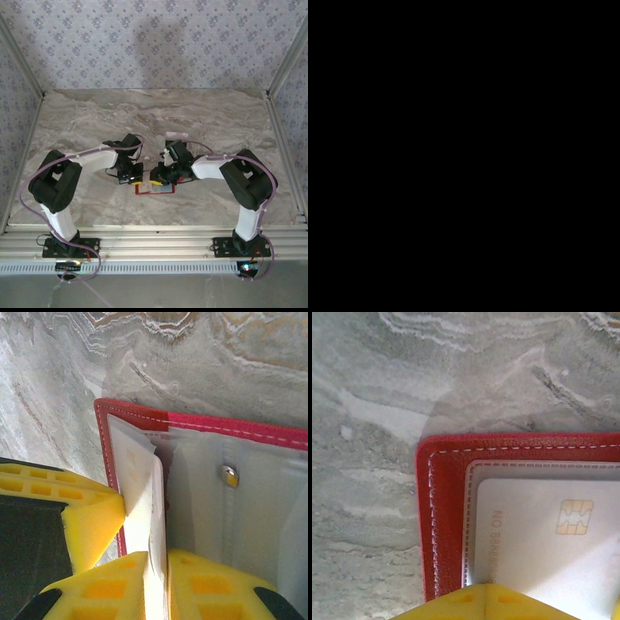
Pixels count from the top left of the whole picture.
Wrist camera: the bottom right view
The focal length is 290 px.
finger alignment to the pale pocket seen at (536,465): right by 1.4 cm; up by 4.4 cm
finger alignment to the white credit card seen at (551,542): right by 2.0 cm; up by 2.1 cm
